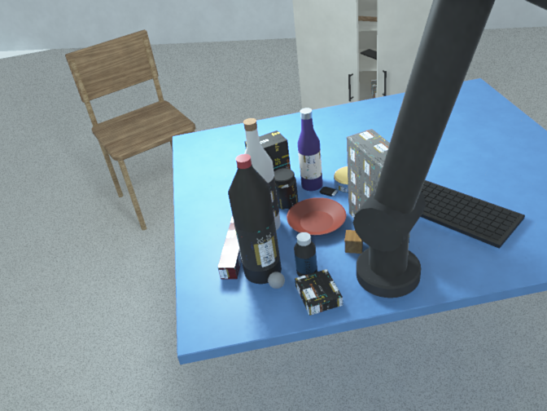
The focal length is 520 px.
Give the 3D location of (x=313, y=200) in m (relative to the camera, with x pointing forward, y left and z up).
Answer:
(1.365, -0.106, 0.014)

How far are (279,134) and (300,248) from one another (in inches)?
15.31

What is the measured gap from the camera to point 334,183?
4.750 ft

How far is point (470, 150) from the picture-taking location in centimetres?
150.1

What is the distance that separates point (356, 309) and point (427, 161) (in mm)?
356

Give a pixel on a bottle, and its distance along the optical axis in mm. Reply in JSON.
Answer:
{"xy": [305, 255], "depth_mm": 1127}

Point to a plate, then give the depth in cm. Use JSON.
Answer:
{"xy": [316, 216], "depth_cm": 133.6}

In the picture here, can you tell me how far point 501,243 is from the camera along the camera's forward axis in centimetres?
117.6

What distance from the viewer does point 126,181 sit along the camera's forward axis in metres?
2.48

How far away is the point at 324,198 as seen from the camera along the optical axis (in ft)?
4.46

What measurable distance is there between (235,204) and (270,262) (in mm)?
177

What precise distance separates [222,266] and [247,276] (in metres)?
0.06

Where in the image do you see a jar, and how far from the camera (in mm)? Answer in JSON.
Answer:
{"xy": [286, 188], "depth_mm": 1331}

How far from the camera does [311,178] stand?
1.41 m

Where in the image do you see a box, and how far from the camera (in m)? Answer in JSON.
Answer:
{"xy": [318, 292], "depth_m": 1.098}

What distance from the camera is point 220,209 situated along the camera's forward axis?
4.632 ft

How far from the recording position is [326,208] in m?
1.35

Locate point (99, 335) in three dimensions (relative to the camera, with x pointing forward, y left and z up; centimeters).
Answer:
(214.1, 73.0, -54.5)

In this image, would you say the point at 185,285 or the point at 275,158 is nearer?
the point at 185,285

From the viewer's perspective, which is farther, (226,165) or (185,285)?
(226,165)

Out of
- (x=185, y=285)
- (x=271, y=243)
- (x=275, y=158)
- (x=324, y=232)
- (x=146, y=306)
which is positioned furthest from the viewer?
(x=146, y=306)
